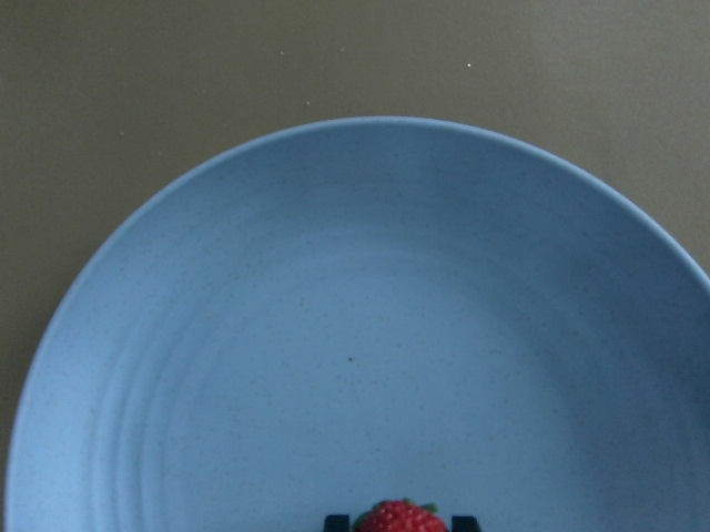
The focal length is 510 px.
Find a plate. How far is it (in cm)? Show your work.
Position in the image: (363, 310)
Edge pixels: (357, 119), (357, 511)
Apparent size = 511 − 119 = 392 px
Real size ≈ 12.4 cm
Distance = focal length × real size ÷ apparent size = 510 × 12.4 ÷ 392 = 16.1 cm
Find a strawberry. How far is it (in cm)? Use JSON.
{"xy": [391, 515], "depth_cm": 15.1}
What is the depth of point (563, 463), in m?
0.160
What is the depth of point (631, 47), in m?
0.177
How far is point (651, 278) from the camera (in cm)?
14.4
